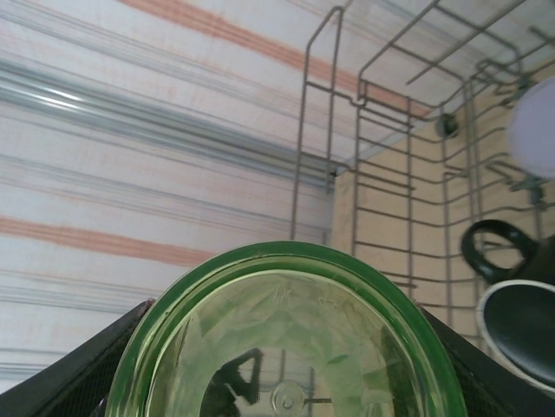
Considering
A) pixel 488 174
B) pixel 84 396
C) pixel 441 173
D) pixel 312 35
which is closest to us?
pixel 84 396

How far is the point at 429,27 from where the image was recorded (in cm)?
40.5

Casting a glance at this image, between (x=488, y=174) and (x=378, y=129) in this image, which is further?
(x=378, y=129)

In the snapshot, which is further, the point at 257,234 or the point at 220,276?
the point at 257,234

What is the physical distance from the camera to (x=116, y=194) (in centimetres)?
65.8

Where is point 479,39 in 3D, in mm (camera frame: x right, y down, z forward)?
(241, -197, 401)

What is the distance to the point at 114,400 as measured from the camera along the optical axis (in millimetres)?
72

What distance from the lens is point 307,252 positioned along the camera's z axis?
0.286ft

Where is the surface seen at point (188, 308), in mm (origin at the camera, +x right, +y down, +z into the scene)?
(-21, 25, 84)

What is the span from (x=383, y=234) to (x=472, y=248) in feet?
1.047

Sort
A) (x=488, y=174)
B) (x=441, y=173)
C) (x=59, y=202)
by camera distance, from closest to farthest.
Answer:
(x=488, y=174) < (x=441, y=173) < (x=59, y=202)

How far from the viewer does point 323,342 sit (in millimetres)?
88

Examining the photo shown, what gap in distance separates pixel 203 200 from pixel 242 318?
0.648 metres

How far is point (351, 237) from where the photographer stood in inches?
26.35

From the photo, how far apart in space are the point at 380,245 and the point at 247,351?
52.9cm

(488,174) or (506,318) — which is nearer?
(506,318)

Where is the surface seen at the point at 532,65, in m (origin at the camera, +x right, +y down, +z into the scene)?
(0.289, -0.158, 0.381)

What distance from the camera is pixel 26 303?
1.868 feet

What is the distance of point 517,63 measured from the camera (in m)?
0.378

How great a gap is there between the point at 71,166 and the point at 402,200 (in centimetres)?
60.0

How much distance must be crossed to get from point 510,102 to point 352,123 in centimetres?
28.9

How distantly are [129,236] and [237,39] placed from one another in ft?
1.339

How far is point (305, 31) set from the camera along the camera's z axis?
44.5 centimetres
